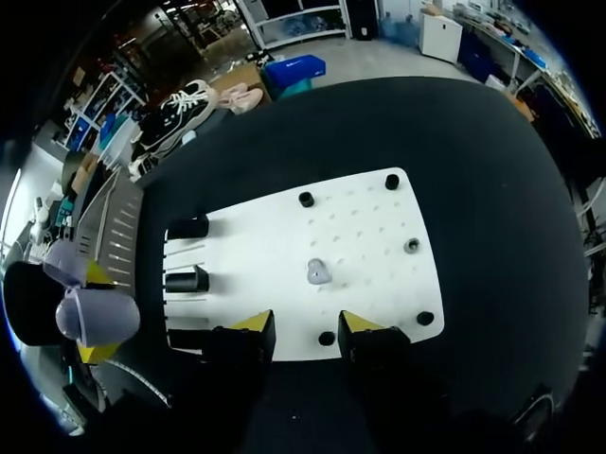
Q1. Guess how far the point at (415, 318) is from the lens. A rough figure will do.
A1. 14 centimeters

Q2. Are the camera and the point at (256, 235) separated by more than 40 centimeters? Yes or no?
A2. no

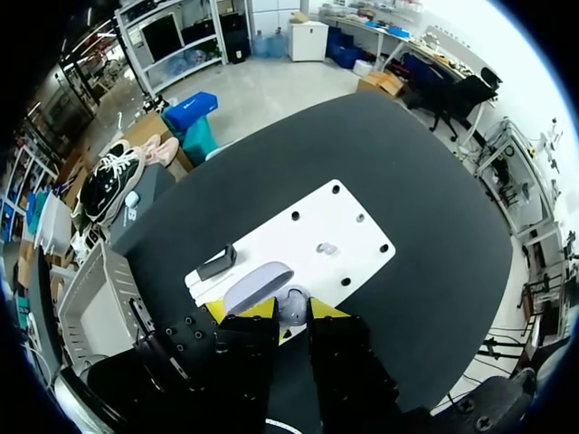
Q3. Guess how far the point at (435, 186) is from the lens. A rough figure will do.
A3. 32 centimeters

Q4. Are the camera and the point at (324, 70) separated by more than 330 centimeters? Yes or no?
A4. no

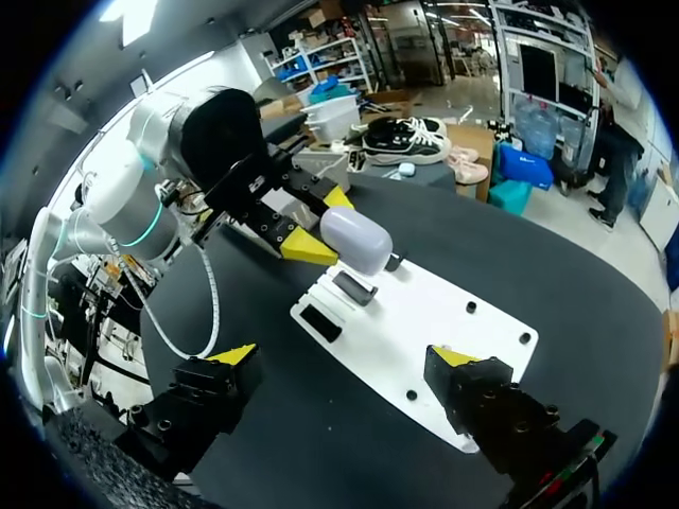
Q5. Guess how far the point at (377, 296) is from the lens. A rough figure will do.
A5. 28 centimeters

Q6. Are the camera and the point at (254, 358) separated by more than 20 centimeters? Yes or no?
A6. no

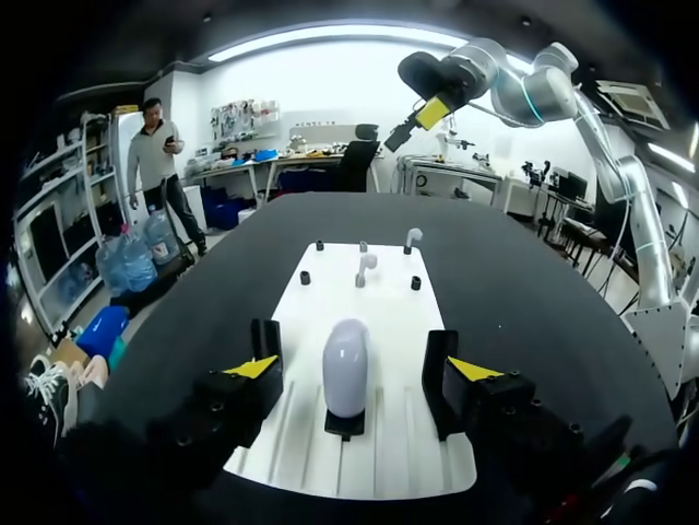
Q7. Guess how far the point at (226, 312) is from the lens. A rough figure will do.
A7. 21 centimeters

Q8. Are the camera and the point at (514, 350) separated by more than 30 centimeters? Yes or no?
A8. no

